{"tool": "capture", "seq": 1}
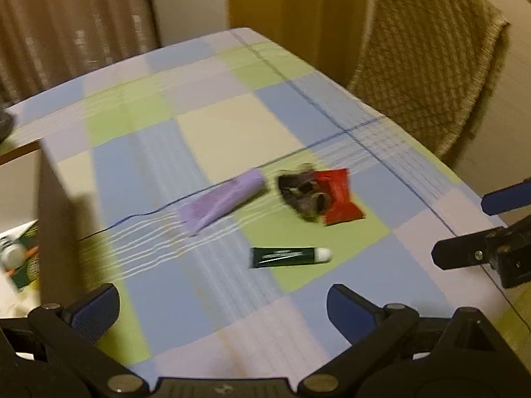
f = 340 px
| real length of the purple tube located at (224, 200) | 0.109 m |
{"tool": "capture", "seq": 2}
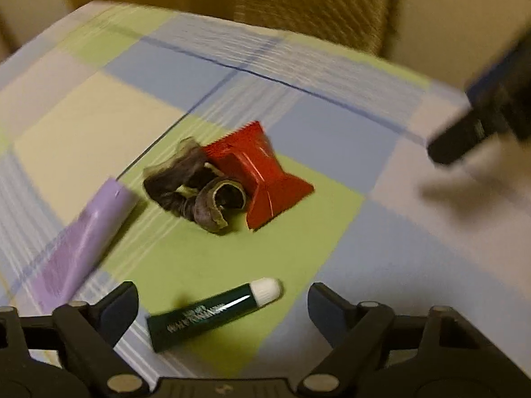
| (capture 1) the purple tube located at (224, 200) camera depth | 0.384 m |
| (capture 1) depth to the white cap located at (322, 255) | 0.331 m |
